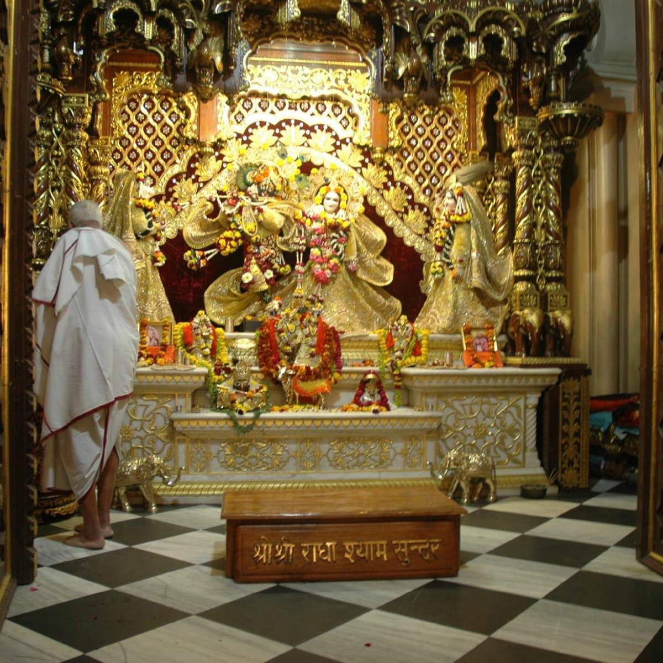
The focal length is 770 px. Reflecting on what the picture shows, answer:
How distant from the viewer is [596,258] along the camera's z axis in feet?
24.3

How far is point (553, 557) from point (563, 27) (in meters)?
4.21

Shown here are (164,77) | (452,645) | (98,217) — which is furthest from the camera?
(164,77)

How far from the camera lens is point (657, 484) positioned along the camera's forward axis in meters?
3.84

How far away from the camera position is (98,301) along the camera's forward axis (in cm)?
416

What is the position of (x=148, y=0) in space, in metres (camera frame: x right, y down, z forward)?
(-1.38, -2.50, 5.84)

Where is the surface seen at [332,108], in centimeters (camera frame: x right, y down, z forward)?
(1, -204, 710)

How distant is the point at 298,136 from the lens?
7.01m

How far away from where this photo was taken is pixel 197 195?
22.1 feet

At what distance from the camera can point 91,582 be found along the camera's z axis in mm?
3621

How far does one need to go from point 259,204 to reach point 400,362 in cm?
178

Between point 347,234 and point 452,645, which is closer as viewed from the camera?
point 452,645

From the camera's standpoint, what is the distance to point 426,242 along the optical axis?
706cm

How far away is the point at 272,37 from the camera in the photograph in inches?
261

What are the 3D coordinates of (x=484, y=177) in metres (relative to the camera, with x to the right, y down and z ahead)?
(1.40, -1.40, 7.05)

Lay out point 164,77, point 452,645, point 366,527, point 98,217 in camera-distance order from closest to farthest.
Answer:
point 452,645
point 366,527
point 98,217
point 164,77

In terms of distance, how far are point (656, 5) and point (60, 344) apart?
3.51m

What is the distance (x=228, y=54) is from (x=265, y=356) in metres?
2.49

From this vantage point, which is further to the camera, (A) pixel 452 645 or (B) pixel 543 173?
(B) pixel 543 173

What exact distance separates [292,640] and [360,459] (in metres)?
2.78

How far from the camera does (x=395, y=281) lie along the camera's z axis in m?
7.05

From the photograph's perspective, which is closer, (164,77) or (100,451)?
(100,451)

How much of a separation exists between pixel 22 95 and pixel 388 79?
3789mm
